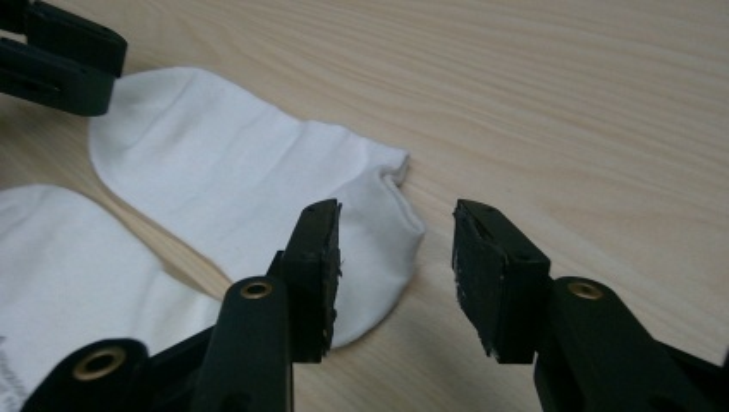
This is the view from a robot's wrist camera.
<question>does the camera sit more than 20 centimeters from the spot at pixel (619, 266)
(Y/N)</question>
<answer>N</answer>
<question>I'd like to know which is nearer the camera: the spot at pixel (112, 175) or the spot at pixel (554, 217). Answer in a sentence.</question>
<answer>The spot at pixel (554, 217) is the nearer one.</answer>
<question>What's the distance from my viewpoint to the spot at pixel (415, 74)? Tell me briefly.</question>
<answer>Estimated at 20.1 centimeters.</answer>
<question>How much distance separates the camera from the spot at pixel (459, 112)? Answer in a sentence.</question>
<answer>That's 18.3 centimeters.</answer>
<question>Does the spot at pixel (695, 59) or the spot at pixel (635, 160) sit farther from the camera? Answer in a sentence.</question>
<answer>The spot at pixel (695, 59), it's more distant.</answer>
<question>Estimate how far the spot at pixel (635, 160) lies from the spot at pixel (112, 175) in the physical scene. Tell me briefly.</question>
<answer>Around 24.1 centimeters, point to point.</answer>
